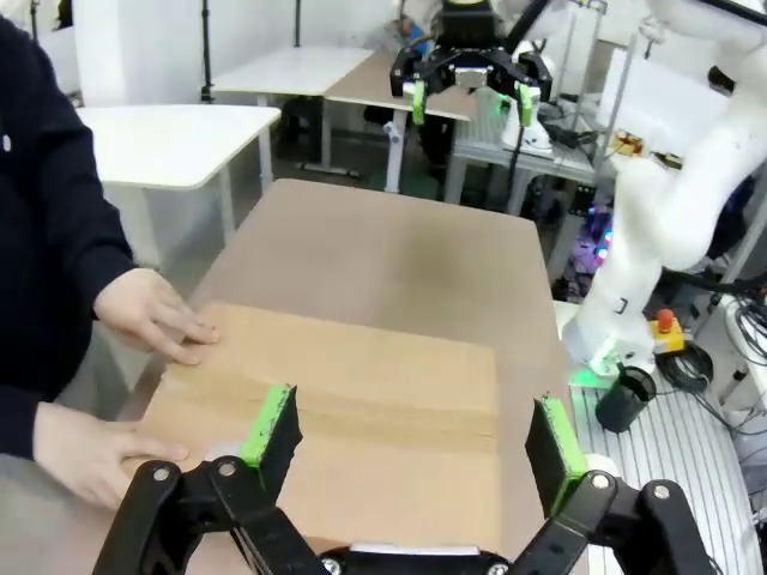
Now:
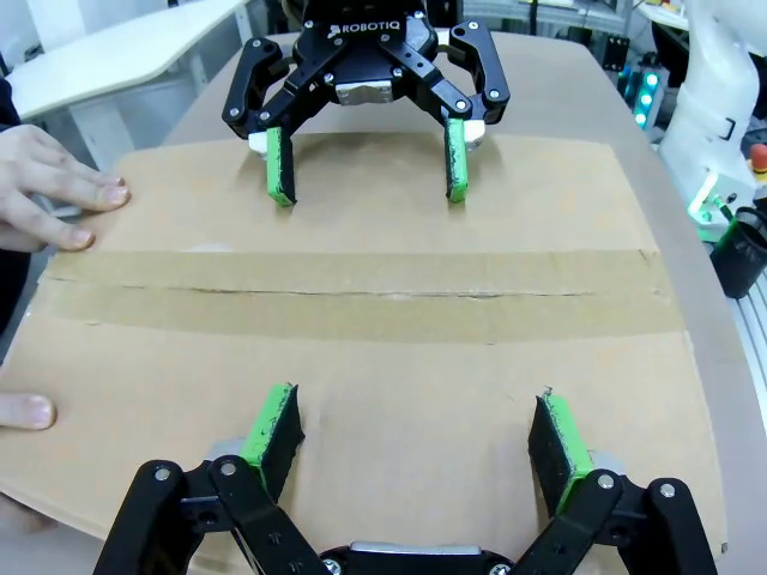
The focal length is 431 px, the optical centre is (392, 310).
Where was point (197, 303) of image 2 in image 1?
hidden
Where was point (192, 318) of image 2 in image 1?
hidden
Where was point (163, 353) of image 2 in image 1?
hidden
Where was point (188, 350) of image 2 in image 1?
hidden
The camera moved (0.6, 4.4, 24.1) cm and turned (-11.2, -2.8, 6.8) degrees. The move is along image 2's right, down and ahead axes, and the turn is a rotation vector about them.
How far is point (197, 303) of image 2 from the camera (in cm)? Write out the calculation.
In image 1: hidden, so can't triangulate
Estimated depth ~ 18.4 cm
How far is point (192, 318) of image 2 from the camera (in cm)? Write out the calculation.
In image 1: hidden, so can't triangulate
Estimated depth ~ 18.0 cm
